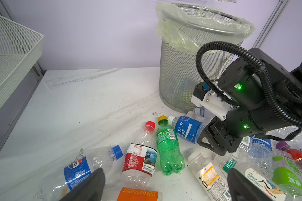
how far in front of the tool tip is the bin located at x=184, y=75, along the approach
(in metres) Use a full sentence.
The along-axis distance from the fingertips to the bin located at x=184, y=75 works out to 0.305 metres.
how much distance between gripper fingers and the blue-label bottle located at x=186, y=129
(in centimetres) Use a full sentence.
The distance from the fingertips to the blue-label bottle located at x=186, y=129 is 27.0 centimetres.
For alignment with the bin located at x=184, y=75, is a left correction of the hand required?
nope
